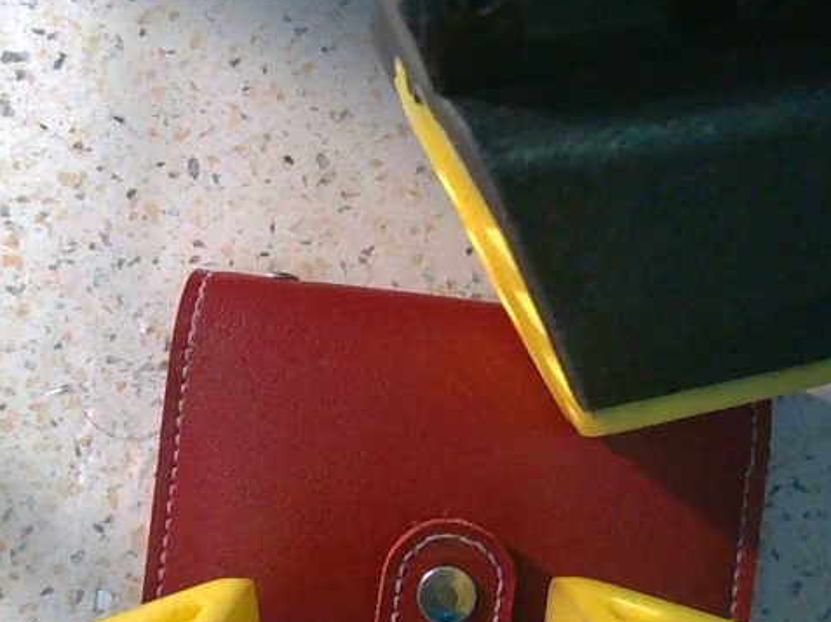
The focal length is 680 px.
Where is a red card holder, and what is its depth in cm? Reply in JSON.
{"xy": [363, 441], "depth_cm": 11.8}
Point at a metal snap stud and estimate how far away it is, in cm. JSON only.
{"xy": [448, 593], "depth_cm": 11.0}
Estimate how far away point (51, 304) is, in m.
0.141
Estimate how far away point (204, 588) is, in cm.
8.6
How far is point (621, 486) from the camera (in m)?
0.116
